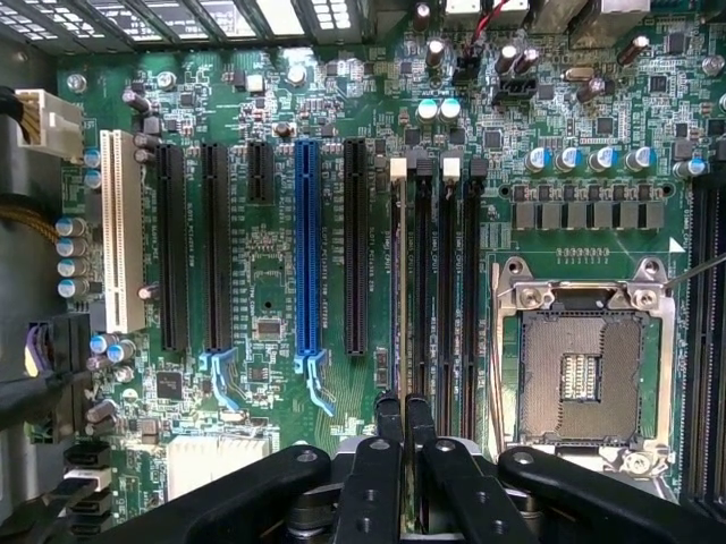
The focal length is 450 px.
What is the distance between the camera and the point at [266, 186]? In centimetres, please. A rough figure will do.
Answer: 19 cm
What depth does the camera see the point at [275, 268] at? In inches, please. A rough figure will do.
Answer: 8 in
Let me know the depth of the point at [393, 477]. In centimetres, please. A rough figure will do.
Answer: 9 cm
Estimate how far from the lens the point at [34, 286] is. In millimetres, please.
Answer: 194 mm
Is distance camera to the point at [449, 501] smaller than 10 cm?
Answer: Yes
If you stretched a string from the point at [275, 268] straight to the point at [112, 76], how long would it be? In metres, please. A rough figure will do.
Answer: 0.11 m
